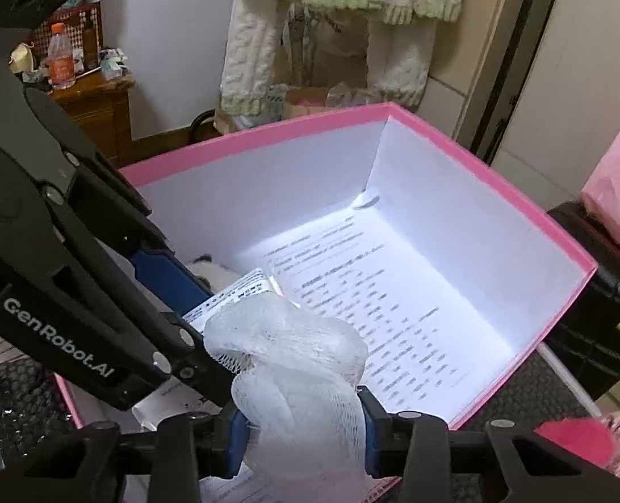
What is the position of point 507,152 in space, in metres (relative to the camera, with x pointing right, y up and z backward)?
(0.478, 0.252, -0.933)

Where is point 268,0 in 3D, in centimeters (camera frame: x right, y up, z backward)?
(-8.2, 54.1, -79.0)

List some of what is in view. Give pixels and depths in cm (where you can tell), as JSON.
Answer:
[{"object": "white mesh bath puff", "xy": [299, 364]}, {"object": "red puff", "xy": [580, 435], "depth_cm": 21.5}]

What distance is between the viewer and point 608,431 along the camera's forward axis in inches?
8.42

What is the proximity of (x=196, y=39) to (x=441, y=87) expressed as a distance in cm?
83.2

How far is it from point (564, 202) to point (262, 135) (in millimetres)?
810

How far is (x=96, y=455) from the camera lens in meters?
0.069

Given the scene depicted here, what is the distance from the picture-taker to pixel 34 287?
7.0 cm

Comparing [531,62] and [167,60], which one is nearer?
[531,62]

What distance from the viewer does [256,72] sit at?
900 millimetres

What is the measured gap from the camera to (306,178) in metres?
0.324

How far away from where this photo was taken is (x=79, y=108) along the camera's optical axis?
2.929 feet

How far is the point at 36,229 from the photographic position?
82 millimetres

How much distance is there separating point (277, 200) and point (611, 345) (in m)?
0.732

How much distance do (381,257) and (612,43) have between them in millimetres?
772

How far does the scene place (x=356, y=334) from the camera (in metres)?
0.133

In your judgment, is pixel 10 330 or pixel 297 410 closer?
pixel 10 330

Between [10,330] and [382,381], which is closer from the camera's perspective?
[10,330]
